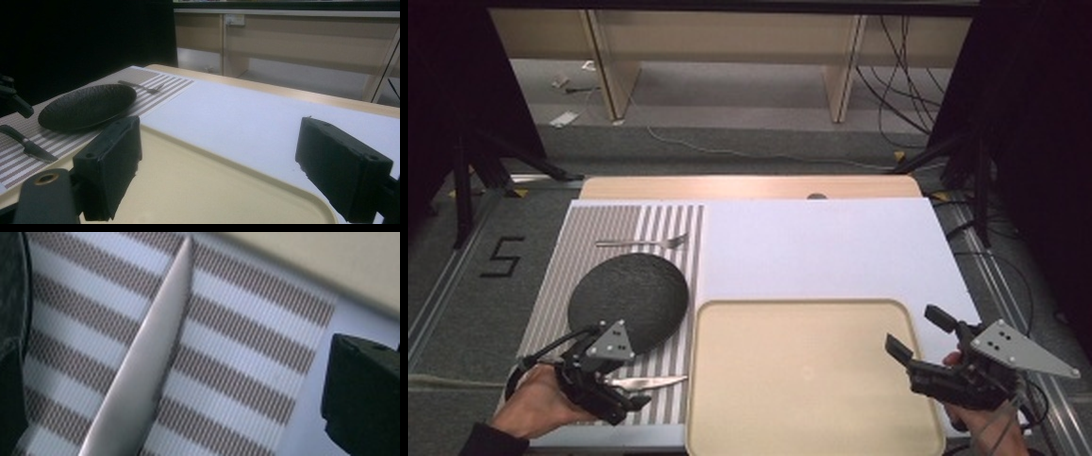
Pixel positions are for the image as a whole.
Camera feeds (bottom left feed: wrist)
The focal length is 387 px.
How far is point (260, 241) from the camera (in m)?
0.170
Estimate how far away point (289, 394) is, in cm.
16.3
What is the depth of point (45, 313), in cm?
17.4
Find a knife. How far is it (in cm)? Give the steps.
Position in the image: (141, 373)
Edges: (111, 387), (155, 410)
Apparent size = √((155 − 111)² + (410 − 387)²) = 50 px
Physical size ≈ 2.1 cm
Depth = focal length × physical size ÷ apparent size = 387 × 2.1 ÷ 50 = 16.3 cm
